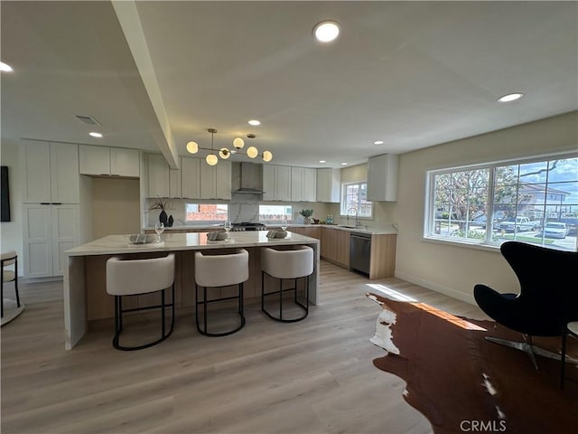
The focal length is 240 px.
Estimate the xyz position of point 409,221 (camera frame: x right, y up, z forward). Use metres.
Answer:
(2.27, -0.08, 4.51)

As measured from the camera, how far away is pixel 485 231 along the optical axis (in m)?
3.46

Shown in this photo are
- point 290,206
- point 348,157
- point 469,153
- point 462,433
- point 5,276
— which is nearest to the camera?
point 462,433

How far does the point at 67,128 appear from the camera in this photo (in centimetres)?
333

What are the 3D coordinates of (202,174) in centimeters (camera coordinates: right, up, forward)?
(-194, 97, 541)

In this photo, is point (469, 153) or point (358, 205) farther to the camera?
point (358, 205)

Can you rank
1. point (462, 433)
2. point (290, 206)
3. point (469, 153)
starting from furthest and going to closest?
point (290, 206) → point (469, 153) → point (462, 433)

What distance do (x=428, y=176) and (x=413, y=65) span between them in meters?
2.87

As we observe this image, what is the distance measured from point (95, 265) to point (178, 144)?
2386 mm

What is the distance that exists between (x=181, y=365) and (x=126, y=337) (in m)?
0.82

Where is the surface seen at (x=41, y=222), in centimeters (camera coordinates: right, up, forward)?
(-409, -10, 396)

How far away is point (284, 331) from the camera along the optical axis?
257cm

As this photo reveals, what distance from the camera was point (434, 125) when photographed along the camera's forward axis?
305 cm

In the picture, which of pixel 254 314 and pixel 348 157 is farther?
pixel 348 157

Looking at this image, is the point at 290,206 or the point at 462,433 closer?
the point at 462,433

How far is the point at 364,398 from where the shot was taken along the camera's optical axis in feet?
5.55

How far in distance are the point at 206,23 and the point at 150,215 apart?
4.71 metres

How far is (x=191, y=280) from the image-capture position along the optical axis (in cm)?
297

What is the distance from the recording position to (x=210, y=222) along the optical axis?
5.82 m

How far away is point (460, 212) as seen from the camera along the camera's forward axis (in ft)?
12.5

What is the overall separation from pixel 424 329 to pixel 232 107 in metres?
3.16

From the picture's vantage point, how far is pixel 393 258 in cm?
477

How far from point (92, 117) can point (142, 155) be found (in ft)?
5.91
